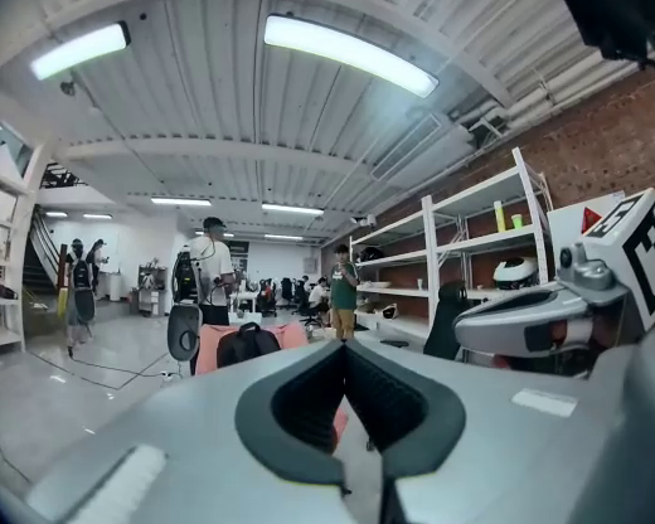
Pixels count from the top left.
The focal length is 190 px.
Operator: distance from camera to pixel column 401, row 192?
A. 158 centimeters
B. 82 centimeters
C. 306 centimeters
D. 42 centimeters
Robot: C
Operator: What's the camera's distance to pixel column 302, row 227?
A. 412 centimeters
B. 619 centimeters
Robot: B
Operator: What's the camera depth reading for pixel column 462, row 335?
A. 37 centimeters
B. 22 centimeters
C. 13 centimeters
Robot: C
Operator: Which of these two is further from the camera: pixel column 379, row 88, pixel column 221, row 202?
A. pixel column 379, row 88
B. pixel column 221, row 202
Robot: B
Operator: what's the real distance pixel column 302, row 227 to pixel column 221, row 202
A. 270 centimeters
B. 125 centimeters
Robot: A
